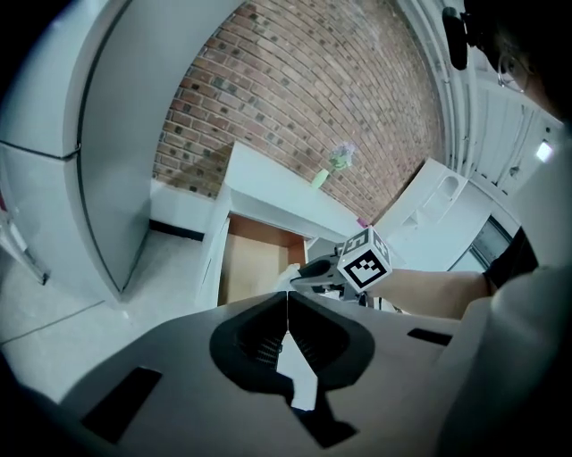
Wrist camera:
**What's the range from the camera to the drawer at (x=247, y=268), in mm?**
435

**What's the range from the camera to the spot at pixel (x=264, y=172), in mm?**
404

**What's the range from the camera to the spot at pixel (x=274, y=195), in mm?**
291

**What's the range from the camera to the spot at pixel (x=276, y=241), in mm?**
518

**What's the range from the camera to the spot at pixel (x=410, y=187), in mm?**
1346

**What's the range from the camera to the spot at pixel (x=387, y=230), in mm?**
1516

